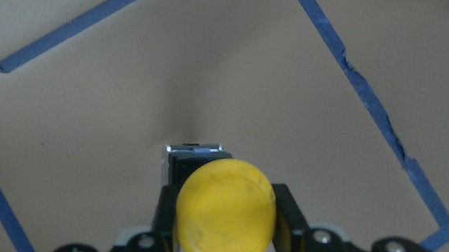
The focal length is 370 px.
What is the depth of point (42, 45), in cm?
24.6
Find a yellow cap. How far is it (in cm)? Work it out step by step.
Location: (225, 208)
Edge pixels: (176, 211), (275, 211)
Span in the image = 275 - 176 = 99 px
Real span: about 3.7 cm
Distance = focal length * real span / span in the image = 370 * 3.7 / 99 = 13.8 cm
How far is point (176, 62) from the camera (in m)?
0.244
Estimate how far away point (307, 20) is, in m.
0.245
